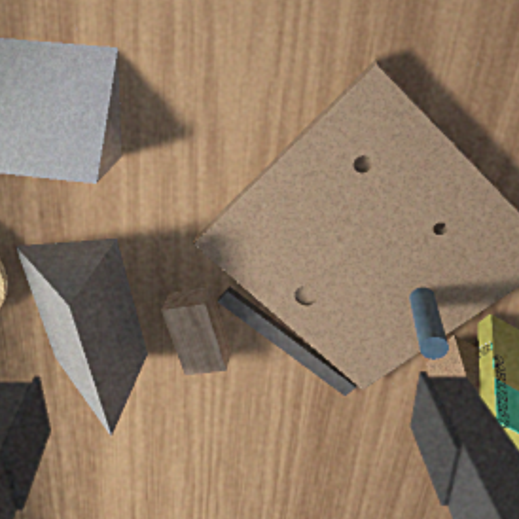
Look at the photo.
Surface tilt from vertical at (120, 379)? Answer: 0°
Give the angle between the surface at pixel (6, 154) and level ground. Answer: 35°
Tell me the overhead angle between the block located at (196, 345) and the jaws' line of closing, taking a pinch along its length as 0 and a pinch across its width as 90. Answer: 76°
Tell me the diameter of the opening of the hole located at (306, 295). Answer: 1.6 cm
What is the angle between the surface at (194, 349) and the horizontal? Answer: 0°
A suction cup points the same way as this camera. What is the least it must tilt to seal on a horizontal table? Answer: 29°
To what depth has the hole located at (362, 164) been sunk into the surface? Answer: 0.6 cm
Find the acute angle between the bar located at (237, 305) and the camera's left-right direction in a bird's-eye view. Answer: 39°
